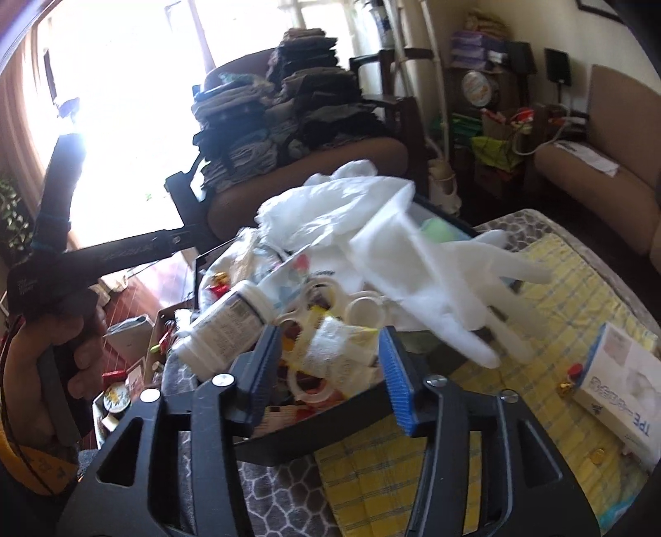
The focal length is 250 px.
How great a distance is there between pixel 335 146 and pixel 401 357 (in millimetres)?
865

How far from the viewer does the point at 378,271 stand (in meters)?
0.220

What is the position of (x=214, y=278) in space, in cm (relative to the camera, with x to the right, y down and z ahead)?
(-13.7, 1.5, 28.3)

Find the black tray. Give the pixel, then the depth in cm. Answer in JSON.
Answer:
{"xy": [313, 442], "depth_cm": 19.4}

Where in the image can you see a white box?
[620, 380]

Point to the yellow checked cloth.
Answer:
(549,289)

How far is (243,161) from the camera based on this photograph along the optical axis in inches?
28.73

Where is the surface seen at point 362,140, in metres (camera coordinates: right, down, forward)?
(0.119, -0.445, 0.821)

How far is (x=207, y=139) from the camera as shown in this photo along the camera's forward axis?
70.8 cm

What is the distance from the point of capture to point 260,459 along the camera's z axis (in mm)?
181

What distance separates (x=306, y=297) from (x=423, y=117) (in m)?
1.531

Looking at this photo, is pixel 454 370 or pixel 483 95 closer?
pixel 454 370

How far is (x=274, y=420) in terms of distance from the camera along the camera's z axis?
0.617 ft

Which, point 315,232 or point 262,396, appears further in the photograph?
point 315,232

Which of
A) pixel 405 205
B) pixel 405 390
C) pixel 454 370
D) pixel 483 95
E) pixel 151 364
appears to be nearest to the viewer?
pixel 405 390

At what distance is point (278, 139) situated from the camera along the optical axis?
2.716 ft

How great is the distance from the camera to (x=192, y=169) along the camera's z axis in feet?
2.226

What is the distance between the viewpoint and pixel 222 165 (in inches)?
29.19

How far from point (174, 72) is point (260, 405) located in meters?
1.656

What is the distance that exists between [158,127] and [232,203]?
1.134 meters
